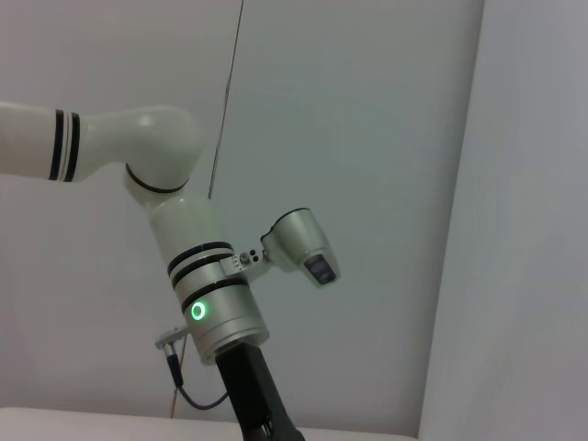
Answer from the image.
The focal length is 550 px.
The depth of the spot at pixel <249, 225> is 77.0 cm.
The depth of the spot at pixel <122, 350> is 73.6 cm.
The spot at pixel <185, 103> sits 74.5 cm from the camera.
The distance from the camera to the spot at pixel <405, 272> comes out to 82.7 cm.
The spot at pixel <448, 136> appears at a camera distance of 83.5 cm.
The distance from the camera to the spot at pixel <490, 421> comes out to 67.6 cm.
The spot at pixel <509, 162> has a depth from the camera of 69.5 cm.
